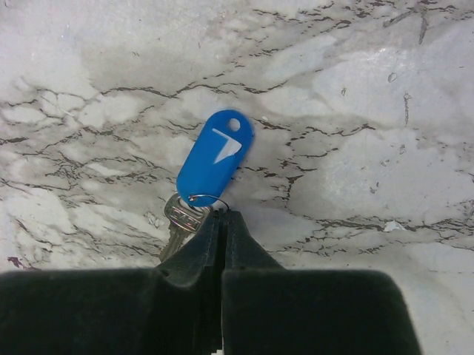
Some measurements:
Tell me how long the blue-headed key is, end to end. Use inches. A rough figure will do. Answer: Approx. 2 in.
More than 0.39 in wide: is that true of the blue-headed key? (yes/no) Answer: Yes.
